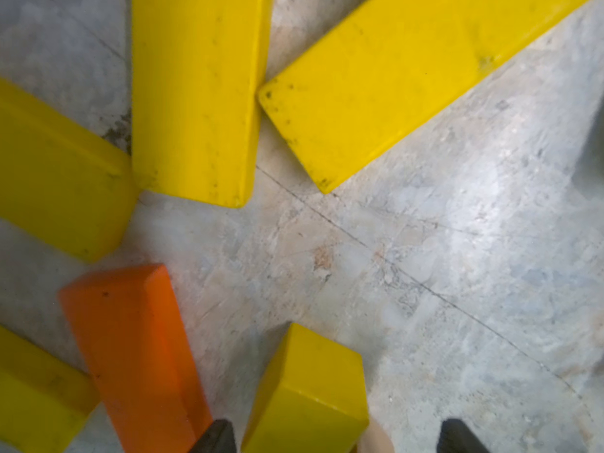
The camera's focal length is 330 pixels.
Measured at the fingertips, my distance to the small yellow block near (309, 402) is 1.2 cm.
